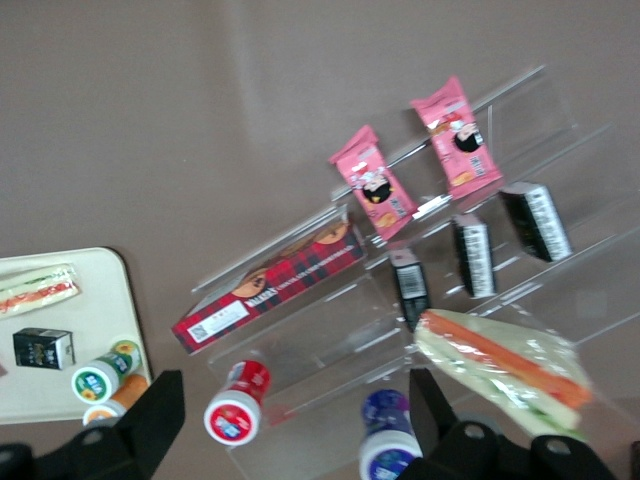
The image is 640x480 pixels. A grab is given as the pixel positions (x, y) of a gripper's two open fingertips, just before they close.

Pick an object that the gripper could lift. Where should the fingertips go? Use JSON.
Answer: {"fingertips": [[254, 261], [284, 306]]}

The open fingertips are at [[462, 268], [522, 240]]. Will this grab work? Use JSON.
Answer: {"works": false, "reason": "finger_hits_object"}

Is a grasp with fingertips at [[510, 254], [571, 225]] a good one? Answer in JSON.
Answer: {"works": true}

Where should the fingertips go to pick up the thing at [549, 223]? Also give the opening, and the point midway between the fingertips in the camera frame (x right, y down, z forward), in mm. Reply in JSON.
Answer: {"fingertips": [[494, 211], [570, 225]], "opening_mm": 76, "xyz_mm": [207, -22, 381]}

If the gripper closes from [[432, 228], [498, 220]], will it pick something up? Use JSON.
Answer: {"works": true}

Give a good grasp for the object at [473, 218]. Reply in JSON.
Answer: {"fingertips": [[444, 256], [494, 247]]}

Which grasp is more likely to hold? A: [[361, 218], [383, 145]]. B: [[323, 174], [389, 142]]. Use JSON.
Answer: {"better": "B", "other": "blocked"}

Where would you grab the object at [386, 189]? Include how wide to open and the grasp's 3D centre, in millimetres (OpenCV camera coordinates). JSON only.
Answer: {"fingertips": [[339, 188], [392, 153]], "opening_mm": 75, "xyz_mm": [49, -83, 461]}

